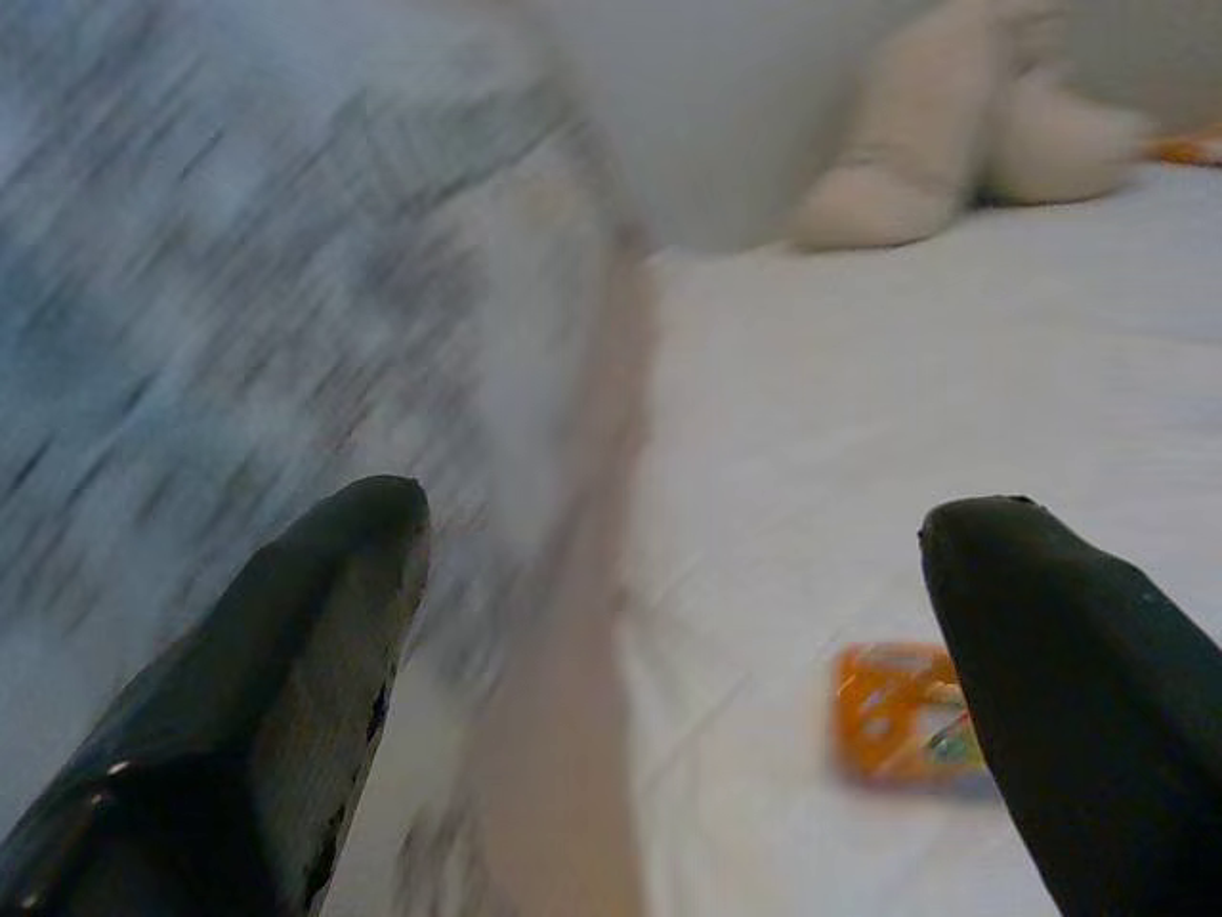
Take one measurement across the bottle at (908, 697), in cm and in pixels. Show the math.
True size ≈ 6.0 cm
Edge pixels: (908, 642), (908, 788)
Apparent size = 788 − 642 = 146 px
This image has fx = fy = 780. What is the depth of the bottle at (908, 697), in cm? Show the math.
Distance from the camera = focal length × true size / apparent size = 780 × 6.0 / 146 = 32.1 cm
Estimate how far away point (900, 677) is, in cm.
32.4
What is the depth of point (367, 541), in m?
0.08
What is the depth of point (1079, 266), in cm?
84.8
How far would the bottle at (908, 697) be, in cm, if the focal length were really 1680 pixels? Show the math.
Distance from the camera = focal length × true size / apparent size = 1680 × 6.0 / 146 = 69.0 cm
